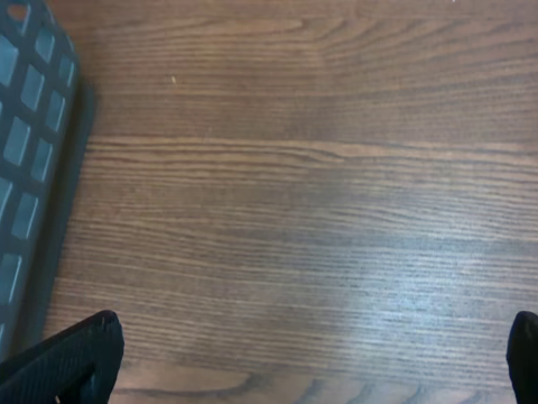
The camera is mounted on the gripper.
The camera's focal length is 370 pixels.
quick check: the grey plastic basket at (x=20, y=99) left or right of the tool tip left
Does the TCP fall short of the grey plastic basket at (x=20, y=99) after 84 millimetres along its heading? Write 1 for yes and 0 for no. 1
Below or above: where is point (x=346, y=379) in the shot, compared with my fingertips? below
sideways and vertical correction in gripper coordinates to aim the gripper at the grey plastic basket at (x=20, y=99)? 162 millimetres left, then 36 millimetres up
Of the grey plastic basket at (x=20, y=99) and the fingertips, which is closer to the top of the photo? the grey plastic basket at (x=20, y=99)
